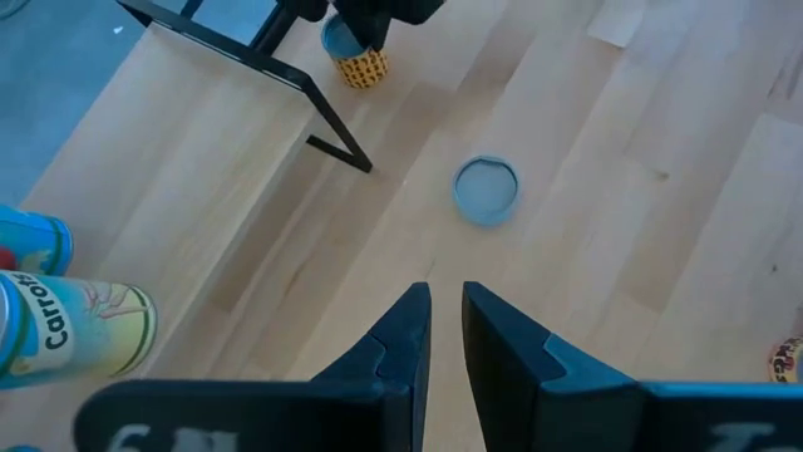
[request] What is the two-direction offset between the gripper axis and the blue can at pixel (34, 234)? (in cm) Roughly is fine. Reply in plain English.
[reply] Go 29 cm left and 5 cm down.
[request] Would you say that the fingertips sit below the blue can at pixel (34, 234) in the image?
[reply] Yes.
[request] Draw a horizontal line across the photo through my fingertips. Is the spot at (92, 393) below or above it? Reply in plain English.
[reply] In the photo, the spot at (92, 393) is below the fingertips.
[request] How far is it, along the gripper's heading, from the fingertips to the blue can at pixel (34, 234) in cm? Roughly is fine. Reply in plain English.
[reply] 18 cm along the approach axis.
